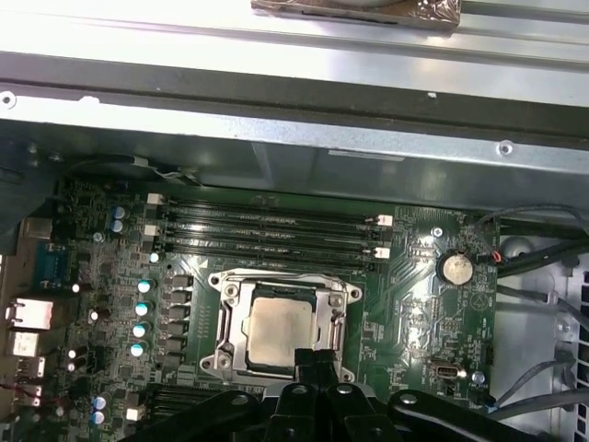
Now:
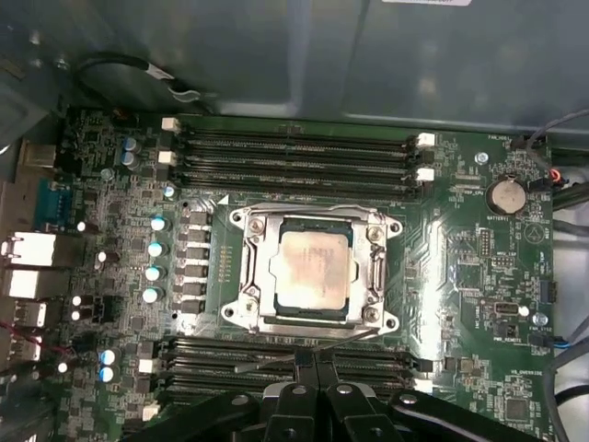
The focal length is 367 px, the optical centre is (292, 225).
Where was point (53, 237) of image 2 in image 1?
[51, 303]
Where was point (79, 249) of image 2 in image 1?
[74, 307]
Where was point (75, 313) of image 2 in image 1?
[71, 365]
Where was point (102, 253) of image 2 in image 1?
[94, 312]
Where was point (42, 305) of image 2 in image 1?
[42, 358]
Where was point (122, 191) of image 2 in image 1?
[113, 252]
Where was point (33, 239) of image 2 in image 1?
[33, 305]
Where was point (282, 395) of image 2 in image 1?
on the gripper
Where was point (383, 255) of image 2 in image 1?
[342, 320]
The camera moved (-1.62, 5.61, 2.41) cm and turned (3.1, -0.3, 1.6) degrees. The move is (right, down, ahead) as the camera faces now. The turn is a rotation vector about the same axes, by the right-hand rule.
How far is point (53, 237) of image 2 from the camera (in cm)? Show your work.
Match in image 1: (51, 303)
Lens distortion: small
Corrected for the turn = (51, 303) rotated by (-3.1, 0.3, -1.6) degrees = (53, 330)
Disparity in y = 330 - 237 = 93 px
Pixels from centre = 330 - 225 = 105 px
Depth = (focal length * move down - pixels from centre * move ahead) / disparity = (367 * 5.61 - 105 * 2.41) / 93 = (2058.87 - 253.05) / 93 = 1805.82 / 93 = 19.4 cm
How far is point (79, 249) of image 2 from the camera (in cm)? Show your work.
Match in image 1: (74, 307)
Lens distortion: small
Corrected for the turn = (74, 307) rotated by (-3.1, 0.3, -1.6) degrees = (76, 334)
Disparity in y = 334 - 249 = 85 px
Pixels from centre = 334 - 225 = 109 px
Depth = (focal length * move down - pixels from centre * move ahead) / disparity = (367 * 5.61 - 109 * 2.41) / 85 = (2058.87 - 262.69) / 85 = 1796.18 / 85 = 21.1 cm
